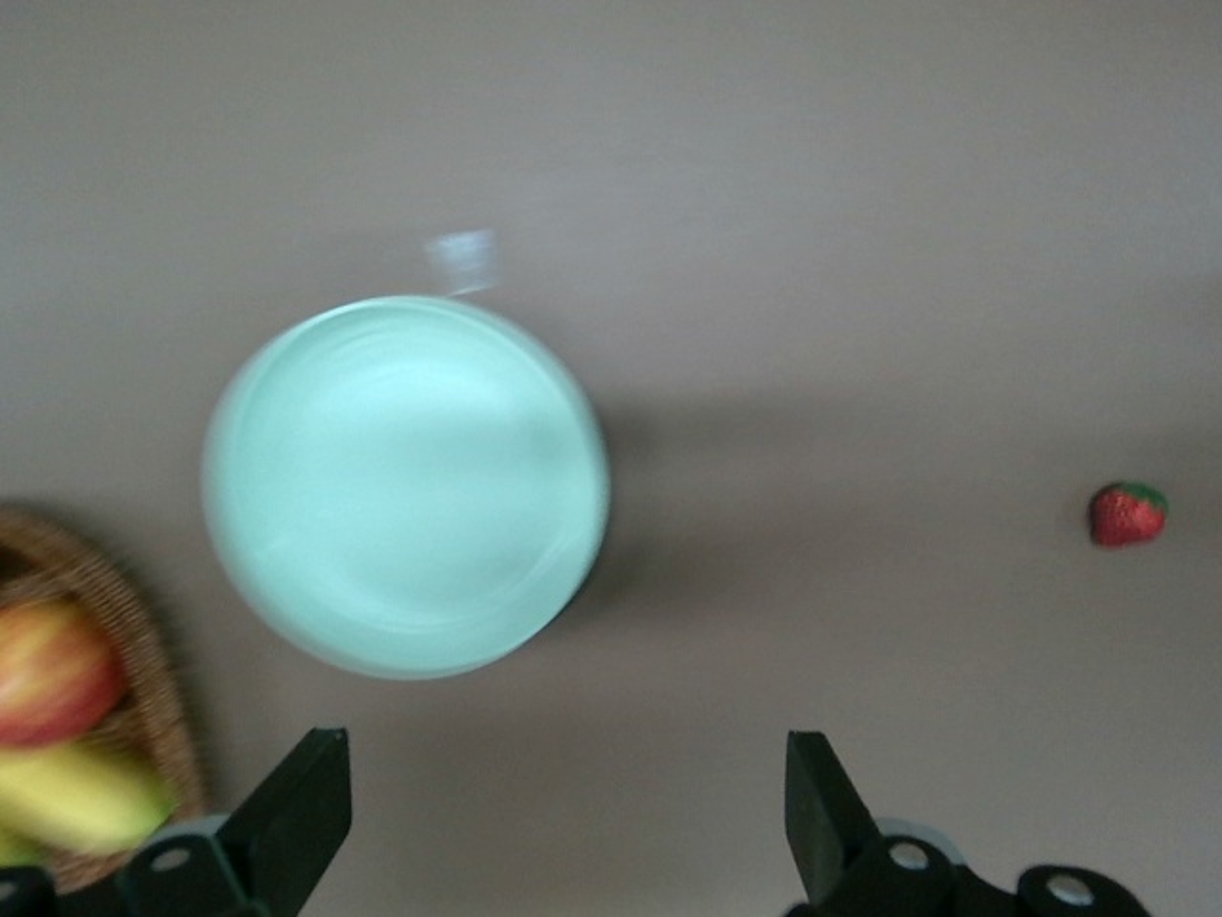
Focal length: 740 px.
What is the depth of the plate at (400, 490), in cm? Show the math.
Real size ≈ 20.0 cm
Opposite edges: (321, 314), (493, 659)
Size in the image = √((493 − 321)² + (659 − 314)²) = 385 px
Distance from the camera = focal length × real size ÷ size in the image = 740 × 20.0 ÷ 385 = 38.4 cm
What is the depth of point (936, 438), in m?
0.40
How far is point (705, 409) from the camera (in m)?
0.40
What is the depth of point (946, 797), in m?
0.45
